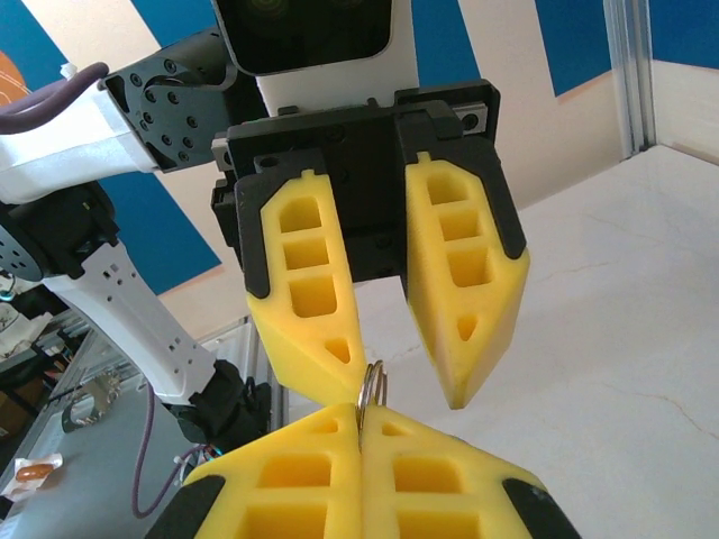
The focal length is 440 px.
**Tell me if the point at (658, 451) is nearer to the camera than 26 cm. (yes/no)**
no

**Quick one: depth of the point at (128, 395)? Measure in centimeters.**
84.2 cm

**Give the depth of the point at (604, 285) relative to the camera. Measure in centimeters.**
55.2 cm

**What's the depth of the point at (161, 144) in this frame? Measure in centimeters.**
24.2 cm

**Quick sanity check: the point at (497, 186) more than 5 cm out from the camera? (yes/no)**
yes

